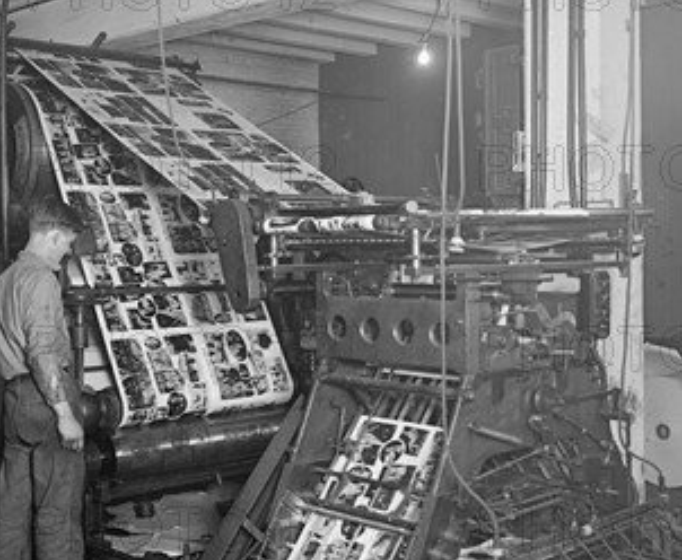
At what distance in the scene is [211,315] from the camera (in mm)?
5988

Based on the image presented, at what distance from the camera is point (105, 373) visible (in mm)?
5799

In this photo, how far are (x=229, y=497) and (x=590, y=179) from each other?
262cm

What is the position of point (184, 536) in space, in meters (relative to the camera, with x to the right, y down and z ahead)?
(-0.81, 1.32, 5.71)

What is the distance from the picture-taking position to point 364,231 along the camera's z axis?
4.18 metres

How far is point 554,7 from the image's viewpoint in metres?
5.78

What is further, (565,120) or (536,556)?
(565,120)

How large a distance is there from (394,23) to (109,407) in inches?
255

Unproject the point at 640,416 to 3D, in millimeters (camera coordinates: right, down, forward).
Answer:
(1581, 730, 6092)

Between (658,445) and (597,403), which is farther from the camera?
(658,445)

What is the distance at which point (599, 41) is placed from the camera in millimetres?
5755

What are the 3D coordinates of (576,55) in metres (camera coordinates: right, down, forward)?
(1.14, -1.09, 5.67)

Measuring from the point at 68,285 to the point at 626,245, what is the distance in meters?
2.61

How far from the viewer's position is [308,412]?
460 cm

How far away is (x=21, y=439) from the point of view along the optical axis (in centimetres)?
461

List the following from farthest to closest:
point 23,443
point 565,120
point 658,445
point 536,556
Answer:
point 658,445 → point 565,120 → point 23,443 → point 536,556

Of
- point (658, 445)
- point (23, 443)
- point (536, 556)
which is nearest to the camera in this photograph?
point (536, 556)

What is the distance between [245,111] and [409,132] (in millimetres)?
1916

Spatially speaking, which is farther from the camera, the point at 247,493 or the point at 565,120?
the point at 565,120

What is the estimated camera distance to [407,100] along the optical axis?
11983 millimetres

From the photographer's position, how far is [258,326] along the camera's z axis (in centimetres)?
611

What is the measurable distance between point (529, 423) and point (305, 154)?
8844 millimetres

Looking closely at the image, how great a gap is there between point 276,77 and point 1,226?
23.3ft
